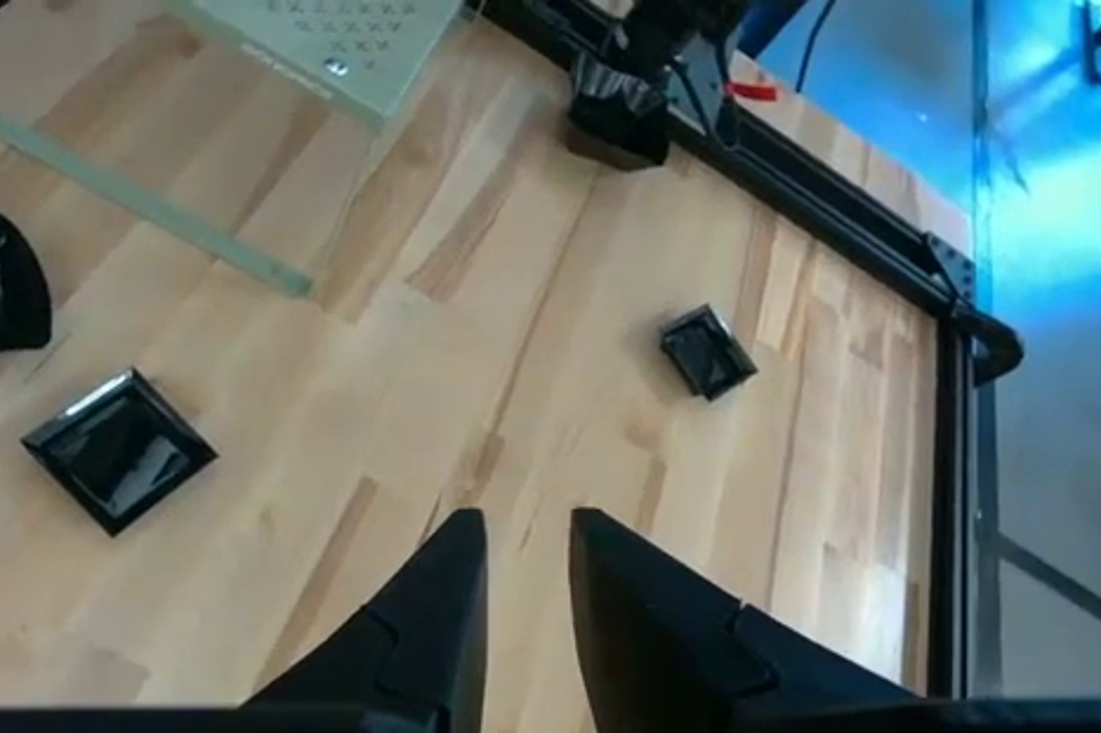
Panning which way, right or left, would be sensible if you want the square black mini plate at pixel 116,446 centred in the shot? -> left
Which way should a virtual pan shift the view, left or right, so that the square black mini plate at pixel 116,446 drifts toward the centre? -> left
